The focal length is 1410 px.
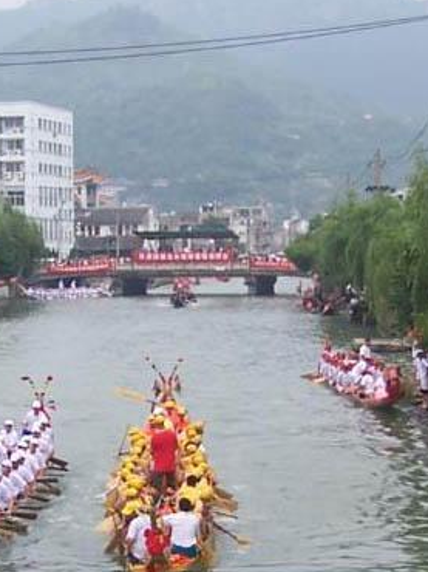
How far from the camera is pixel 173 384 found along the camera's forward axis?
3891cm

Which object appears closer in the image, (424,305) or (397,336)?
(424,305)

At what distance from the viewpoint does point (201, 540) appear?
1978 cm

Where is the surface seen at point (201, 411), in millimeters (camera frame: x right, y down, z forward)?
(-343, 3496, 39084)

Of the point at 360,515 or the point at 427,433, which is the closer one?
the point at 360,515

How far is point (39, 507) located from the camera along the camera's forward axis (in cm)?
2424

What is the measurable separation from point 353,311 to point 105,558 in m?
55.6

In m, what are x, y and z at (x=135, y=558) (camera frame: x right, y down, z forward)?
(-1.05, 3.64, 18.76)

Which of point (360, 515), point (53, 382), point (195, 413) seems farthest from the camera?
point (53, 382)

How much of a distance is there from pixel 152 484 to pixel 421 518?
178 inches

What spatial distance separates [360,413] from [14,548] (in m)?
17.4

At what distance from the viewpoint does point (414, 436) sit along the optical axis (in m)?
32.6

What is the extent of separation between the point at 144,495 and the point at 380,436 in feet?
44.3

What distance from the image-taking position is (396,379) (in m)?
36.7

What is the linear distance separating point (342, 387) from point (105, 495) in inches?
716

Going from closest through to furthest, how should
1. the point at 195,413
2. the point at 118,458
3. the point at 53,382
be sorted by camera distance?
the point at 118,458, the point at 195,413, the point at 53,382

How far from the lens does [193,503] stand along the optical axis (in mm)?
20055

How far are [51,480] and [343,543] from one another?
22.8 feet

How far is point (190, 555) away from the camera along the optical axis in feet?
62.3

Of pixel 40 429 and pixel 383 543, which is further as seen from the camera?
pixel 40 429

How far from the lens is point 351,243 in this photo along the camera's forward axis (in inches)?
3021

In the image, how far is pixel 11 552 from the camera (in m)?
21.2

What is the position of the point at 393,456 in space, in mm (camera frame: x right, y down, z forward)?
(3825, 3644, 29995)
